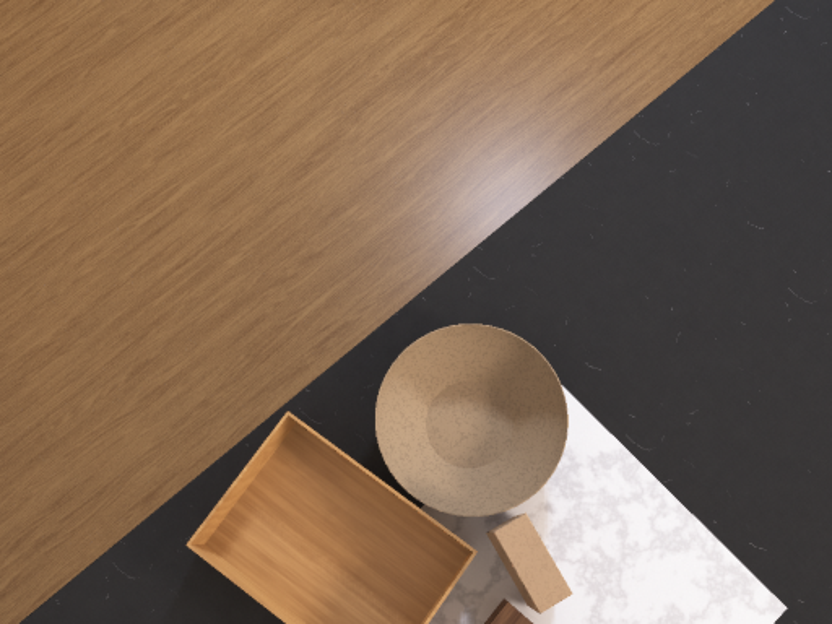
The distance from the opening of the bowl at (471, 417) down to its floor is 0.05 meters.
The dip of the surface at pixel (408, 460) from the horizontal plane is 43 deg.
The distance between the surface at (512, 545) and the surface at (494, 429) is 0.16 meters.
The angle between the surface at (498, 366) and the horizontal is 39 deg.
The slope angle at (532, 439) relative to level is 39 deg.
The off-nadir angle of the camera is 14 deg.
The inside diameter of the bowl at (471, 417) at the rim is 0.19 meters.
